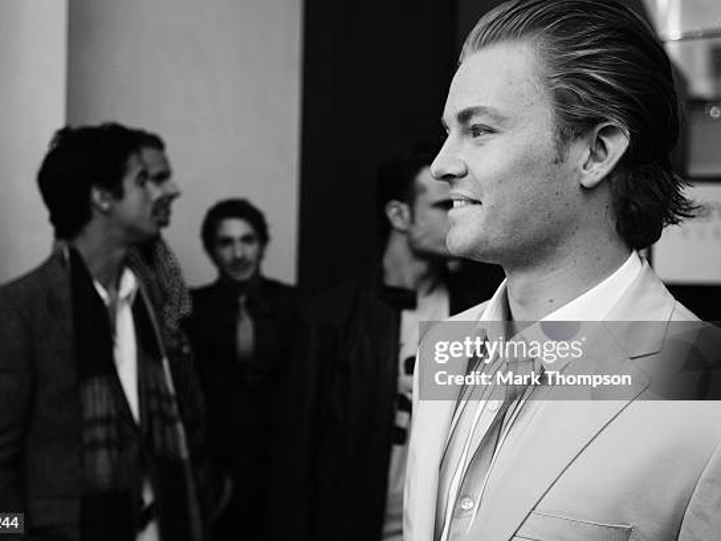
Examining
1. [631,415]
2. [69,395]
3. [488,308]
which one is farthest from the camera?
[69,395]

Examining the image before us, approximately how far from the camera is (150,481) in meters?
2.63

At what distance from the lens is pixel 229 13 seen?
366 centimetres

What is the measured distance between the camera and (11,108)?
2989 mm

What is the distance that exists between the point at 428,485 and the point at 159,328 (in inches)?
65.1

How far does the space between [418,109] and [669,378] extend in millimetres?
2570

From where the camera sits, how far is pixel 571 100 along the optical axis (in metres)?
1.40

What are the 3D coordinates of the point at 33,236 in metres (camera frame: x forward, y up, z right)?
(3.02, 0.11, -1.05)

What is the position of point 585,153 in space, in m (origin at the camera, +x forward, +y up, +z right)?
(1.42, 0.18, 0.34)

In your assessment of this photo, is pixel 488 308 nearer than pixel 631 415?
No

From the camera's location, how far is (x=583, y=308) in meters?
1.40

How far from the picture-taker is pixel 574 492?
1252 millimetres

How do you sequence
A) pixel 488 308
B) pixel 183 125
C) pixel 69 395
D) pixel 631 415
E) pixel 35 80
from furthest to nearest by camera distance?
pixel 183 125
pixel 35 80
pixel 69 395
pixel 488 308
pixel 631 415

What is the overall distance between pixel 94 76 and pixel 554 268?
2.40 m

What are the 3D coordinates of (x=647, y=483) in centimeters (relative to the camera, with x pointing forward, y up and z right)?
(122, -27, 37)

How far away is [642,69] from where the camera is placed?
141cm

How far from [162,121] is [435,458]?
242 centimetres

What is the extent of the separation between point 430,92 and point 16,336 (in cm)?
196

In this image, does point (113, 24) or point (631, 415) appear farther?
point (113, 24)

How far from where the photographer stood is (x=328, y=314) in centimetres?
298

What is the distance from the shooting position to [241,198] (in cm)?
367

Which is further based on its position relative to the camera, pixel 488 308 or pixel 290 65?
pixel 290 65

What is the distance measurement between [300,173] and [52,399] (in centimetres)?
162
